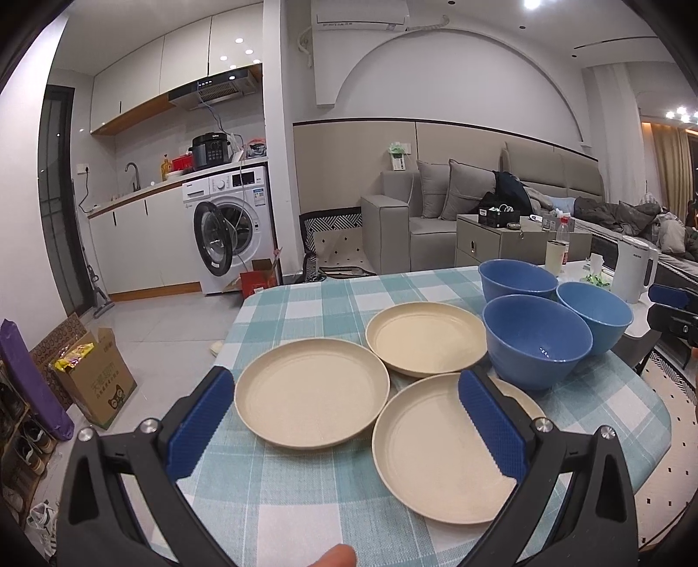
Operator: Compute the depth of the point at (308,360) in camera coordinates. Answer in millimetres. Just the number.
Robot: 386
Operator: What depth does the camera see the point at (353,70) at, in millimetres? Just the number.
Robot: 1724
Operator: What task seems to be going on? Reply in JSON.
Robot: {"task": "handling or arranging plates and bowls on a table"}
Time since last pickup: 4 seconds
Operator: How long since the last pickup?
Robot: The last pickup was 4 seconds ago.
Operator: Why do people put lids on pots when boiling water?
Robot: To keep heat in.
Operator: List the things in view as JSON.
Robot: ["plates", "bowls", "checked tablecloth", "table", "gripper", "washing machine", "sofa", "cushions", "cardboard box", "shoes", "kitchen cabinets", "range hood", "air conditioner", "electric kettle", "curtains"]
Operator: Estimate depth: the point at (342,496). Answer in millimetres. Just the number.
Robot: 198
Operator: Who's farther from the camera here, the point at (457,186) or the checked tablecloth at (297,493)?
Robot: point at (457,186)
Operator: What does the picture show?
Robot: A gripper reaches over a table with a checked tablecloth, three cream plates and three blue bowls, with a kitchen area and a grey sofa behind.
